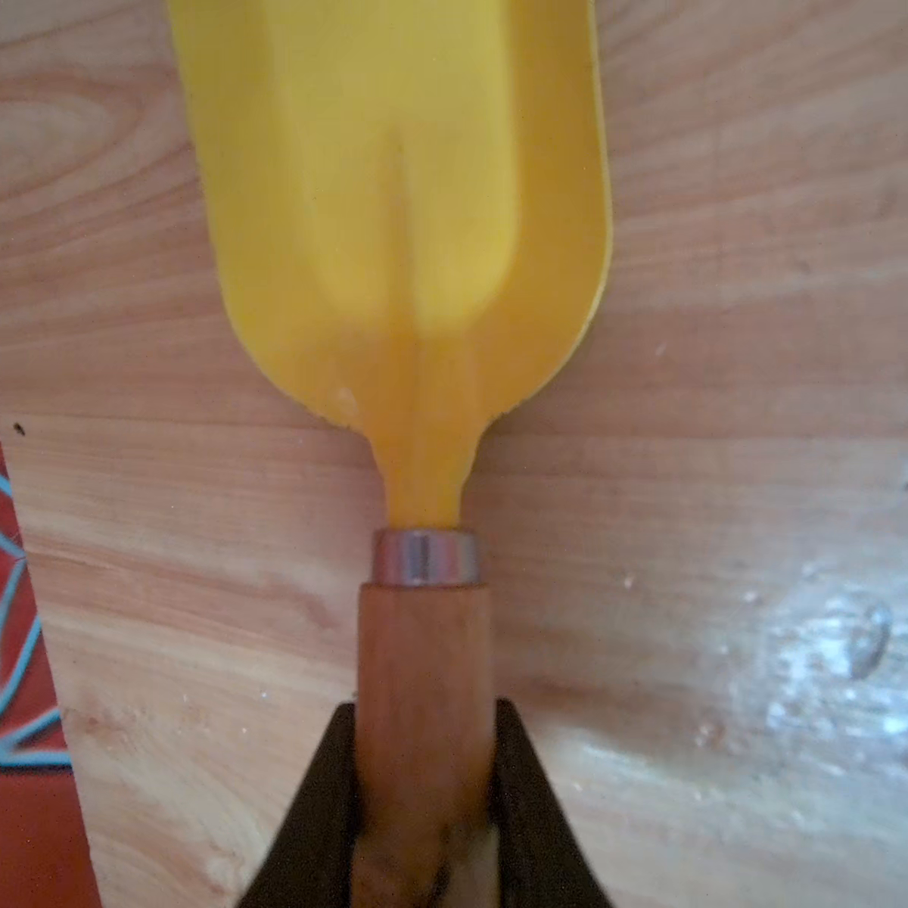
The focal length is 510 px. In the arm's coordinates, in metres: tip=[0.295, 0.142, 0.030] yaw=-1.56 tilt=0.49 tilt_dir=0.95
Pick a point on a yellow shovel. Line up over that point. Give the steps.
Yellow shovel: pixel (393, 196)
Spot straight below the gripper: (422, 726)
Error right in the picture ≈ -0.009 m
Error up in the picture ≈ 0.090 m
Picture right, in the arm's axes = (cos(yaw), sin(yaw)) = (cos(-1.56), sin(-1.56)) = (0.011, -1.000)
Picture up, in the arm's axes = (-sin(yaw), cos(yaw)) = (1.000, 0.011)
Move = error right * picture right + error up * picture up = -0.009 * (0.011, -1.000) + 0.090 * (1.000, 0.011) = (0.090, 0.010) m
Target = tip + move = (0.295, 0.142) + (0.090, 0.010) = (0.385, 0.152) m
Length of the move = sqrt(0.090^2 + 0.010^2) = 0.091 m
Already lined up (within 0.02 m)? 0.091 >= 0.02, so no
